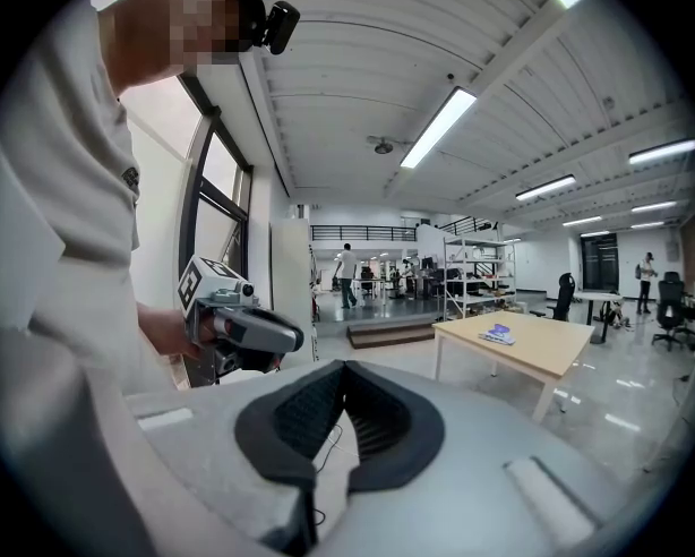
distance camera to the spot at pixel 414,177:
278.6 centimetres
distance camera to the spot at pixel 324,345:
288.9 centimetres
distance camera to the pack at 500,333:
86.0 centimetres
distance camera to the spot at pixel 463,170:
236.2 centimetres
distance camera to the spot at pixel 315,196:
320.5 centimetres
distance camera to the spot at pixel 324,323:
342.9 centimetres
